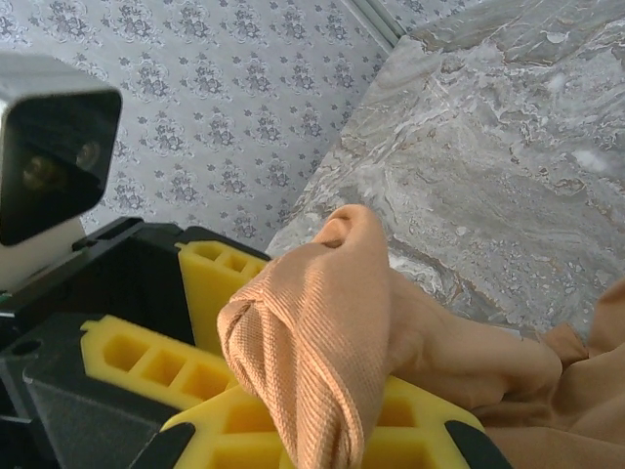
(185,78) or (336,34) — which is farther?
(336,34)

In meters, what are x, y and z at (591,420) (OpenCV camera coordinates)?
(0.144, 0.096, 0.195)

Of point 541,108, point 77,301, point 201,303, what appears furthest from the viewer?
point 541,108

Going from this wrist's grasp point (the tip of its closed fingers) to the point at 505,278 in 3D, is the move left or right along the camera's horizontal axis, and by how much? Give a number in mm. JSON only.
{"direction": "right", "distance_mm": 151}

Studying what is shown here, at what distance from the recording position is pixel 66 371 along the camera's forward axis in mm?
89

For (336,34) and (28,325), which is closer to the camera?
(28,325)

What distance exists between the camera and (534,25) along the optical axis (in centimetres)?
43.1

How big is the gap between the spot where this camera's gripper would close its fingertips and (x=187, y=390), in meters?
0.03

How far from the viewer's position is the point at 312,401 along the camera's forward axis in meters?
0.06

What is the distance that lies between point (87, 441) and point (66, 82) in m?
0.09

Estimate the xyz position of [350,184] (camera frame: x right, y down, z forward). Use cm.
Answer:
(5.3, -7.5, 56.2)

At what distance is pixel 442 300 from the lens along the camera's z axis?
1.106 feet

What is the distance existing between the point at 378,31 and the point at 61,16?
0.53m

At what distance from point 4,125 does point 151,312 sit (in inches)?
3.60

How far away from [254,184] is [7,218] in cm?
60.7

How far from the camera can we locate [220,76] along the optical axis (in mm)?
634

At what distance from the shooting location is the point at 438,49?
1.863ft

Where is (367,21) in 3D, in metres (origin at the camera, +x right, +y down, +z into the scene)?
(0.103, -0.408, 0.721)

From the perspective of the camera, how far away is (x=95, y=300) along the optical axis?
13.0 centimetres

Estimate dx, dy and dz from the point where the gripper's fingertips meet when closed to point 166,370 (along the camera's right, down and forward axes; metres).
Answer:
(-0.041, 0.001, 0.009)

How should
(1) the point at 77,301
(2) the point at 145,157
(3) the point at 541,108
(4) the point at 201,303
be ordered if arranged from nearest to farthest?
(1) the point at 77,301 → (4) the point at 201,303 → (3) the point at 541,108 → (2) the point at 145,157

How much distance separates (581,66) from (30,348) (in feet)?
1.48

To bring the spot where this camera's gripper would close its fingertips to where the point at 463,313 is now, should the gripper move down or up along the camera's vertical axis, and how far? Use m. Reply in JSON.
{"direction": "down", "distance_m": 0.029}

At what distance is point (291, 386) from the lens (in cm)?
6.5

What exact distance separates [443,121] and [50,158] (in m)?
0.45

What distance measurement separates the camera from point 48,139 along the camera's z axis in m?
0.10

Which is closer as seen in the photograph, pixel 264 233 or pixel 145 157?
pixel 145 157
